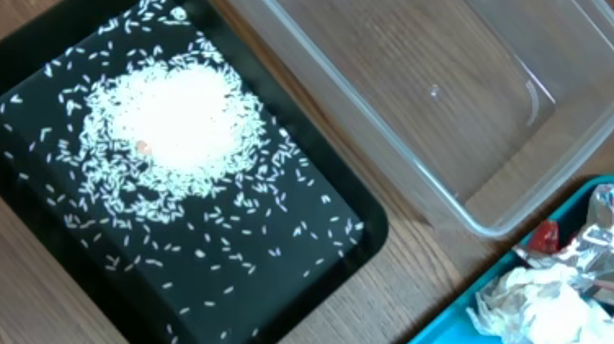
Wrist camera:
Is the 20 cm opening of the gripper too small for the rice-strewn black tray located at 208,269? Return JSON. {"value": true}
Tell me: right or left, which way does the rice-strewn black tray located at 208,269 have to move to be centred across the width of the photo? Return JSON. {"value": "right"}
